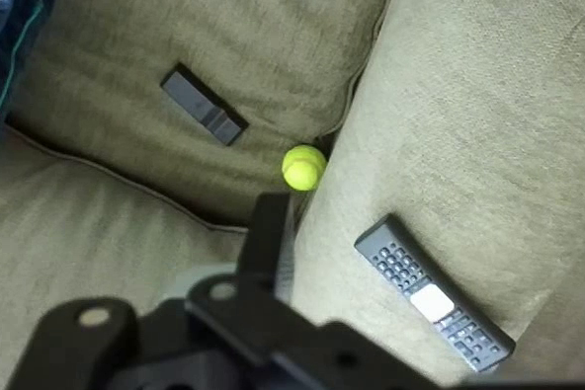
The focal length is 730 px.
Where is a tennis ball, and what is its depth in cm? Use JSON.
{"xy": [302, 167], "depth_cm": 96.6}
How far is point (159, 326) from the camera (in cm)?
11.5
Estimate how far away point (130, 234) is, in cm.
92.7
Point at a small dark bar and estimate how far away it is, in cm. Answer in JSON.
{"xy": [203, 103], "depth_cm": 95.4}
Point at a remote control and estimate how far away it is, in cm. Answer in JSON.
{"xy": [433, 296], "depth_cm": 71.4}
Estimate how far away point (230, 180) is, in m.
1.008
